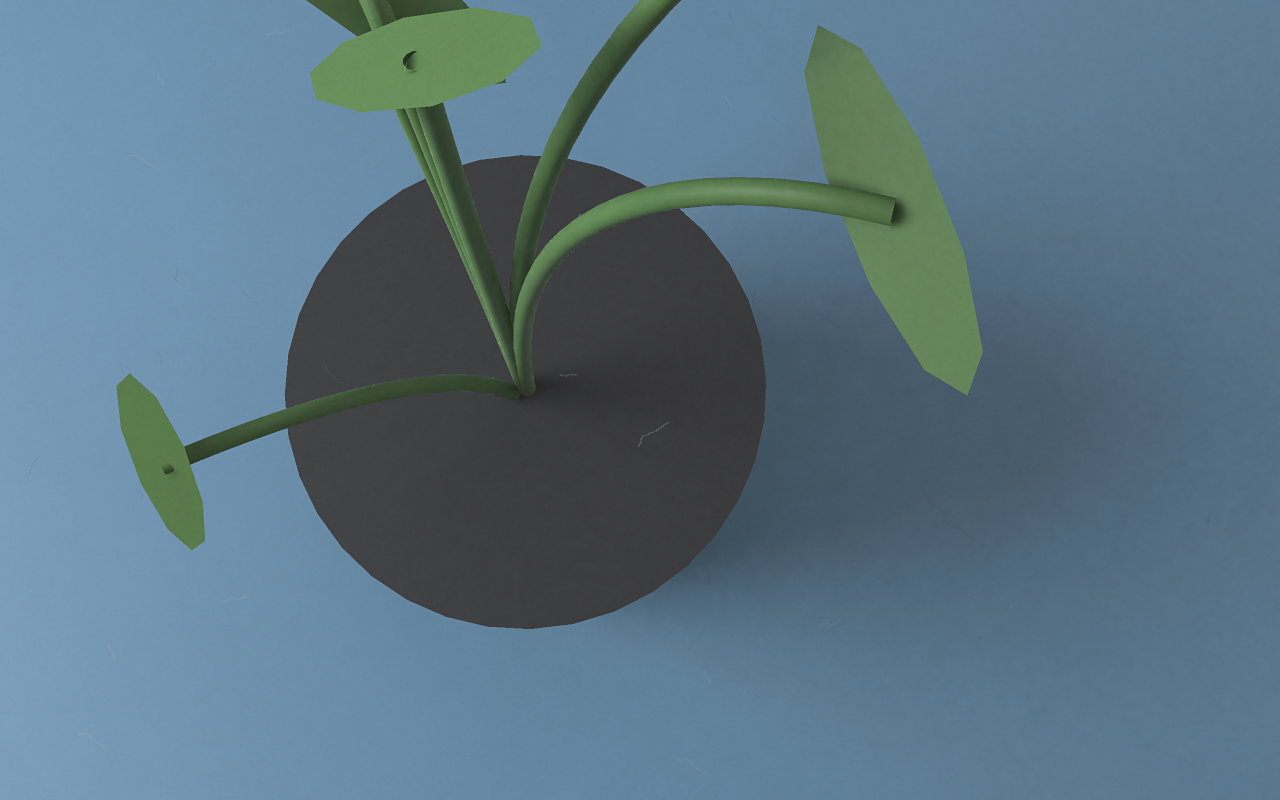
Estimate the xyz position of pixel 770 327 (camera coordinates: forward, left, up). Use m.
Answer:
(0.610, -0.038, 0.021)

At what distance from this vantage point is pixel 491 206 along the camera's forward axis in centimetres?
50.9

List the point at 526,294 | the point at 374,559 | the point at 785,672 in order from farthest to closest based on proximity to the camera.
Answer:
the point at 785,672 → the point at 374,559 → the point at 526,294

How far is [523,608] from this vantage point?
1.613 ft

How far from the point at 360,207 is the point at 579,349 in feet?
0.463

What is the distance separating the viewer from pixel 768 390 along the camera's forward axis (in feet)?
1.991

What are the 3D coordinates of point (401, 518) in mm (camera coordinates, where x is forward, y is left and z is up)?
(496, 57, -28)

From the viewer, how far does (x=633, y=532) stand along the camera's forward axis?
49.5 centimetres

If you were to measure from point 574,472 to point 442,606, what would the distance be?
1.76 inches

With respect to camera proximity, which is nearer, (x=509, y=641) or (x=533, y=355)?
(x=533, y=355)

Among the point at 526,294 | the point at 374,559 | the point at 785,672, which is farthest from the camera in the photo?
the point at 785,672

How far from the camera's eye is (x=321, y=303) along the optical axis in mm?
505

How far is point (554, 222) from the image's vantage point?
0.508 metres

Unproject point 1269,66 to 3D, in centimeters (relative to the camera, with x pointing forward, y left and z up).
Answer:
(62.2, -18.9, 10.0)

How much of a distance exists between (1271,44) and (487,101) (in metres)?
0.236

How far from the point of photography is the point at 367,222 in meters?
0.508

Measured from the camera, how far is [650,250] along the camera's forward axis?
0.507 m

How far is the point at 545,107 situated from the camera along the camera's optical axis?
62.2 centimetres

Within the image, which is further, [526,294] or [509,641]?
[509,641]

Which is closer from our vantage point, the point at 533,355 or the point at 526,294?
the point at 526,294

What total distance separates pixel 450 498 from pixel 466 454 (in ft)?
0.037

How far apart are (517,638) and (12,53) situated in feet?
0.769

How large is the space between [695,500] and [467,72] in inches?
9.47
